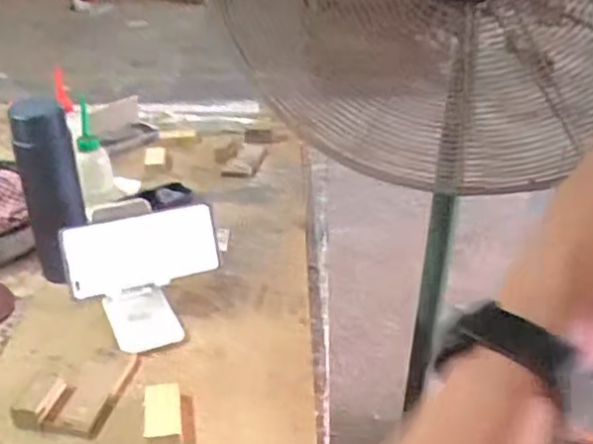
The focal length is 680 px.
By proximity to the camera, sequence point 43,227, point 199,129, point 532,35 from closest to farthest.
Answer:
1. point 532,35
2. point 43,227
3. point 199,129

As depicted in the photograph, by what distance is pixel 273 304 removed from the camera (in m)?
0.770

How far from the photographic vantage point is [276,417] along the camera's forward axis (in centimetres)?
62.8

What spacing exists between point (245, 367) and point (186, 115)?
75.1 centimetres

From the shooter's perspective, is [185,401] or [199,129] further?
[199,129]

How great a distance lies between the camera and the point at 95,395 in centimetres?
63.1

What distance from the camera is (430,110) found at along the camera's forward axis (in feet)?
2.412

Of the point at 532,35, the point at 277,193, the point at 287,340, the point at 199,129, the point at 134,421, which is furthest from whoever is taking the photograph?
the point at 199,129

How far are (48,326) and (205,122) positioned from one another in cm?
63.9

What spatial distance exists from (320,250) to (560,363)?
1.990ft

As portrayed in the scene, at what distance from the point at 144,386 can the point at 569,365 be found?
0.435 meters

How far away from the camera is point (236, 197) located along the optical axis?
1003 mm

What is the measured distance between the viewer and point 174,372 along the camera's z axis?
0.656 metres

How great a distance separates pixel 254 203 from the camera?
97.4 cm

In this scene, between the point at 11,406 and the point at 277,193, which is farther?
the point at 277,193

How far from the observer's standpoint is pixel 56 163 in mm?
751

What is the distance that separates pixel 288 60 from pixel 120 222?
30.5 centimetres

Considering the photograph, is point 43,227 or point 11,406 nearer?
point 11,406

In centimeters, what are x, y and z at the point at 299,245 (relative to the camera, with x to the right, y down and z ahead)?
(0.4, 3.0, 88.8)

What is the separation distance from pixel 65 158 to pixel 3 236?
185 millimetres

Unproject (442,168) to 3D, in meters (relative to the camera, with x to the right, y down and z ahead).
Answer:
(0.168, -0.061, 0.799)

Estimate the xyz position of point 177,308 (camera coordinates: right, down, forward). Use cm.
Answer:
(-13.3, 9.7, 75.3)

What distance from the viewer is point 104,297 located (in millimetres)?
709
